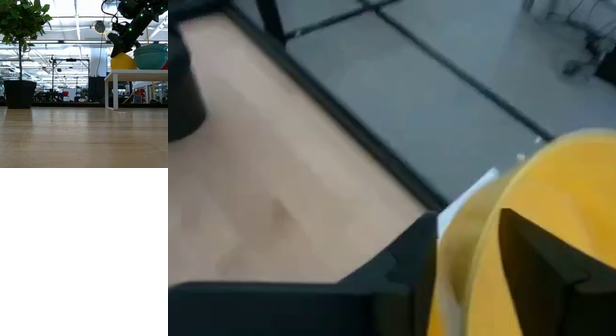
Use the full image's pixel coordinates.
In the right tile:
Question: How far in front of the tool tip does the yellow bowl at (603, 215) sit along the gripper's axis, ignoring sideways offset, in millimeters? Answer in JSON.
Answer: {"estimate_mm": 34}

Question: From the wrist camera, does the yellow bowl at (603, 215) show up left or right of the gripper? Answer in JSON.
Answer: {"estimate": "right"}

